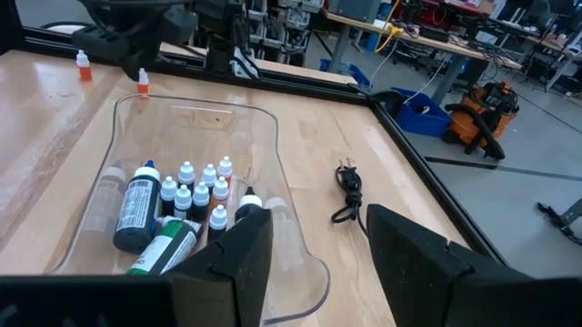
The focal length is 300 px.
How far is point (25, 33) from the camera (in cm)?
52.2
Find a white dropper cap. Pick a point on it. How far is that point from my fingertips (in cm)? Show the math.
Where the fingertips would meet: at (320, 216), depth ≈ 10.9 cm
White dropper cap: at (219, 219), depth ≈ 29.7 cm
Ahead = object depth - fingertip depth = 29.7 - 10.9 = 18.8 cm
Right of the fingertips ≈ -8.4 cm
Down from the fingertips ≈ 3.5 cm
Distance = sqrt(ahead^2 + right^2 + down^2) = sqrt(18.8^2 + (-8.4)^2 + 3.5^2) = 20.9 cm
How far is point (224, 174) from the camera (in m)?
0.34
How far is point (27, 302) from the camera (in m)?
0.04
